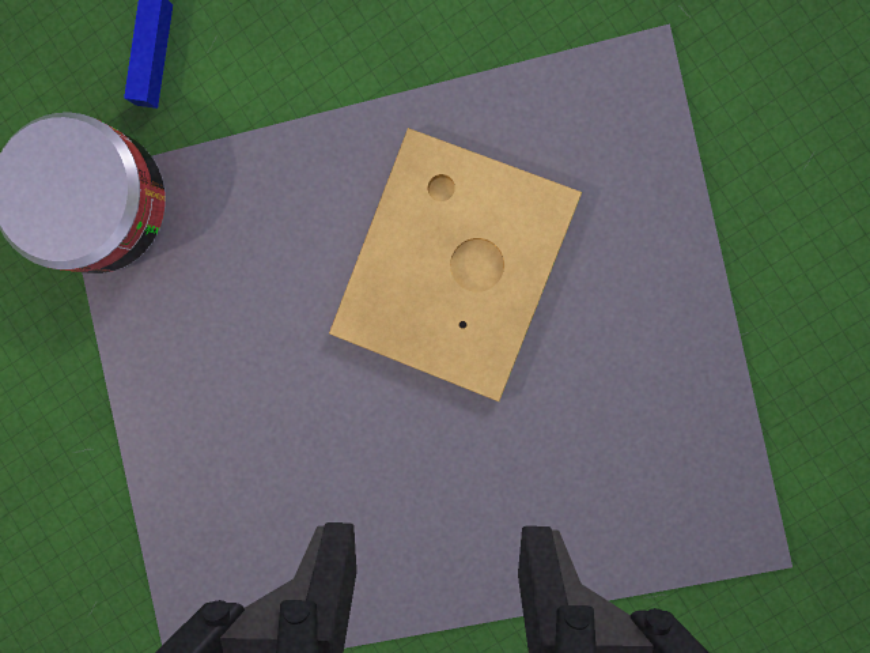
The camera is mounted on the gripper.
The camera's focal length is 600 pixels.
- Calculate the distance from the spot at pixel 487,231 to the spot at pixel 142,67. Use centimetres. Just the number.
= 21.9
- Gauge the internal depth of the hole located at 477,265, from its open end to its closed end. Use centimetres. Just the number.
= 0.5
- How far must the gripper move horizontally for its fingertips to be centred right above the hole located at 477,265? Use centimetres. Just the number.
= 8.4
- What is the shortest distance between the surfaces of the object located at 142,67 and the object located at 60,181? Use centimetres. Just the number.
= 1.9
